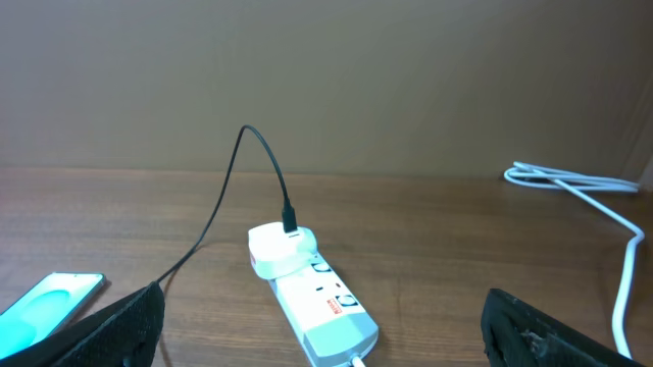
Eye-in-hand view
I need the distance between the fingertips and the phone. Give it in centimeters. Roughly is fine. I estimate 37 cm.
